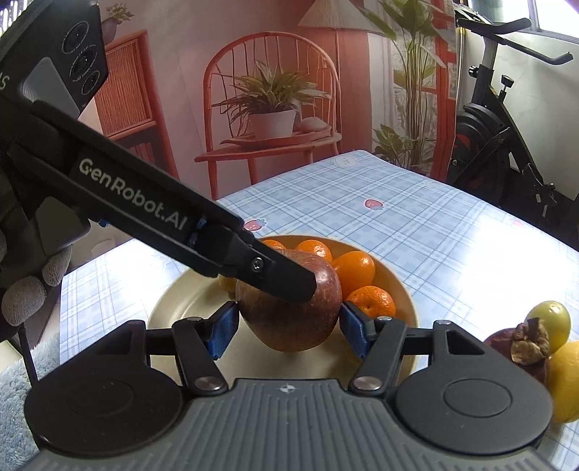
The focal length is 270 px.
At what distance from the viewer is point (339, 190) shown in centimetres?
38.8

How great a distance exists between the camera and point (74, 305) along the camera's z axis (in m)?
0.24

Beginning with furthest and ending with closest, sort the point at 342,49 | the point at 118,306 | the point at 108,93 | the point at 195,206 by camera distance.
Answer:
the point at 342,49 → the point at 108,93 → the point at 118,306 → the point at 195,206

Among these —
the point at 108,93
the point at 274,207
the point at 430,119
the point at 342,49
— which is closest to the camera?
the point at 274,207

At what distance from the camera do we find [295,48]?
63.8 centimetres

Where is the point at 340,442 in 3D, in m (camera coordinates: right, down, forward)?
(0.010, 0.037, 0.039)

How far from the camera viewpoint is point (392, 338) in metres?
0.08

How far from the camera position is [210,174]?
806 mm

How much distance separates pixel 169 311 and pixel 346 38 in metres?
0.84

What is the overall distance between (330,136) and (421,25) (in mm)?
546

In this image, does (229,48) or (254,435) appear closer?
(254,435)

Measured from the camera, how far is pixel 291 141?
0.80 m

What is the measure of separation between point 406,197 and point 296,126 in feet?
1.72

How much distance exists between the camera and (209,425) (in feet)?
0.14

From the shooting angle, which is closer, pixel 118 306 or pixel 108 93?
pixel 118 306

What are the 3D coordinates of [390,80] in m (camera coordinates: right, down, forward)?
(0.341, -0.521, 0.734)

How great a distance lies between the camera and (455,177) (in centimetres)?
100.2

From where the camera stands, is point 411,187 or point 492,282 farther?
point 411,187

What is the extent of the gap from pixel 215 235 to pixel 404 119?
952 mm

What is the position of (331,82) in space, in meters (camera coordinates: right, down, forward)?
(0.135, -0.475, 0.716)

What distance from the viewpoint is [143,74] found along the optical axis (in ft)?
1.90

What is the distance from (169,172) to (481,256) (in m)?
0.80

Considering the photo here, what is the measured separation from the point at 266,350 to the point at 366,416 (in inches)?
5.85
